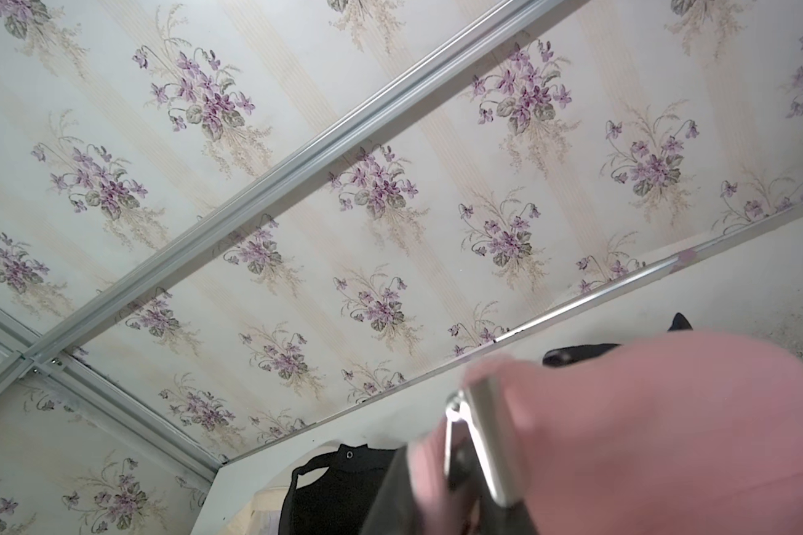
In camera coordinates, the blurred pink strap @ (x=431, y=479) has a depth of eight centimetres.
